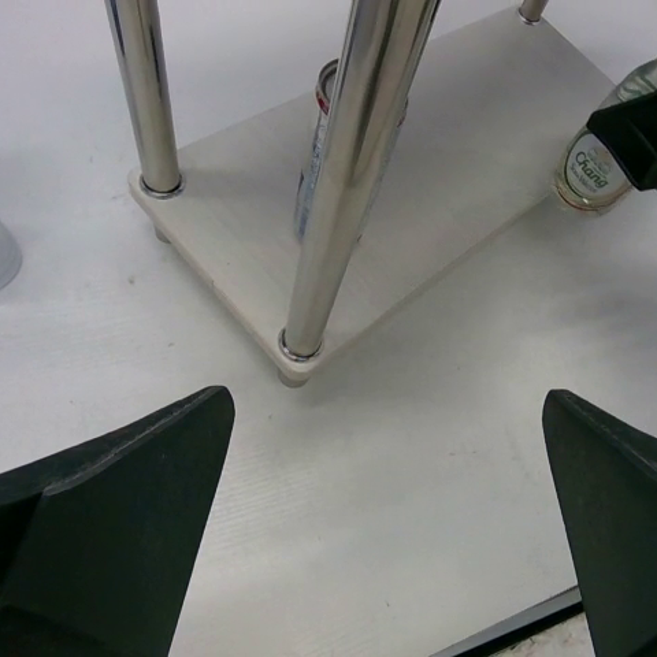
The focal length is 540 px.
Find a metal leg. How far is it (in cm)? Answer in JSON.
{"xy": [134, 21], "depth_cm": 26.2}
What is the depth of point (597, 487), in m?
0.108
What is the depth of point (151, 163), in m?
0.352
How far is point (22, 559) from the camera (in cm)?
6.9
